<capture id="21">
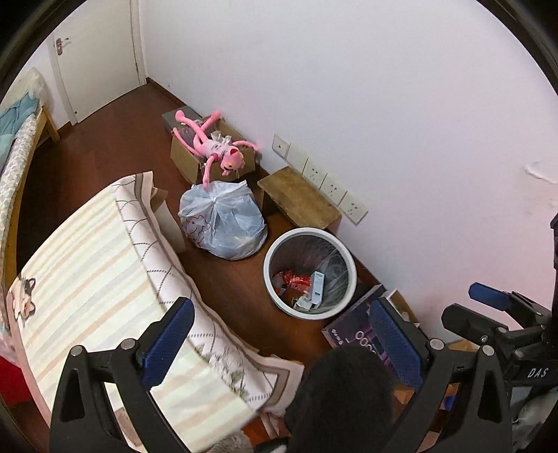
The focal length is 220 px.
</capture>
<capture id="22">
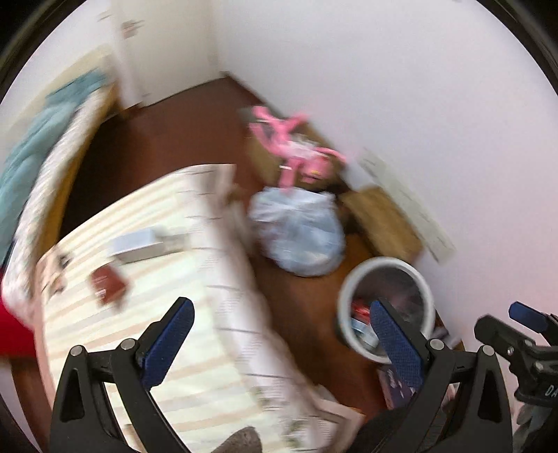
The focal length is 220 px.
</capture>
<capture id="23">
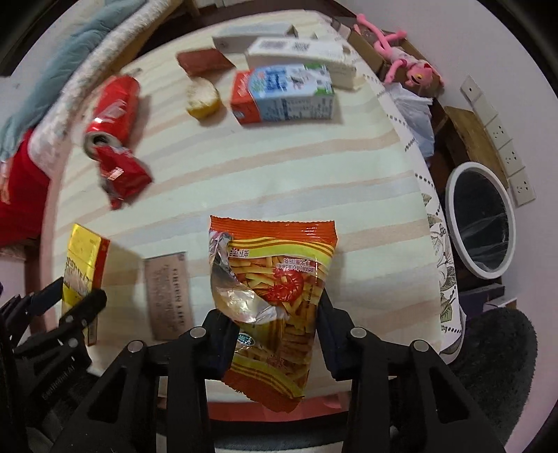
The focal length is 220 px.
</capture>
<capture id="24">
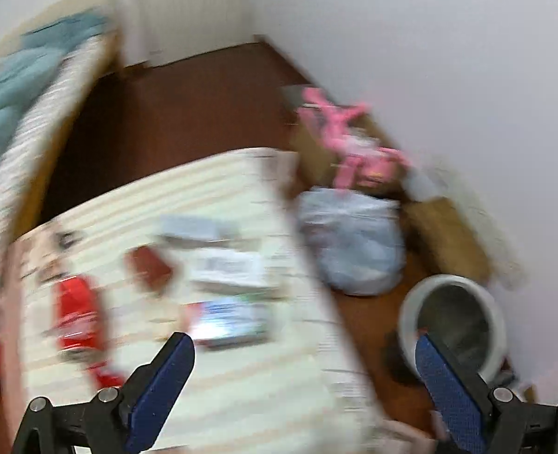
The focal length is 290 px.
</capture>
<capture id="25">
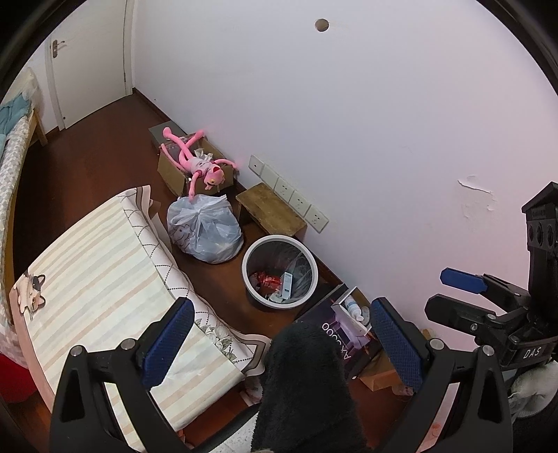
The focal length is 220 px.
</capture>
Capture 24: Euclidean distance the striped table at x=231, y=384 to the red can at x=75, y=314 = 8.6 inches.
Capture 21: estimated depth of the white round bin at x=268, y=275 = 20.5 inches.
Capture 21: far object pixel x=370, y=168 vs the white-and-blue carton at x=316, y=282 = The white-and-blue carton at x=316, y=282.
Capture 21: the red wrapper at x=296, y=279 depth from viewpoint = 28.1 inches.
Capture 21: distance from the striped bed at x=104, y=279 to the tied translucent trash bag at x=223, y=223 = 20.3 inches.
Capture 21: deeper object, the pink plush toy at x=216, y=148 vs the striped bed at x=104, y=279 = The pink plush toy.
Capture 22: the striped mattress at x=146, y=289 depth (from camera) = 11.1 inches.
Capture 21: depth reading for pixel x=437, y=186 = 15.7 inches.
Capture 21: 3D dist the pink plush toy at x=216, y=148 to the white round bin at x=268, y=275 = 21.8 inches.
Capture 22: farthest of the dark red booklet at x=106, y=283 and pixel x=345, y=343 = Pixel x=345, y=343.
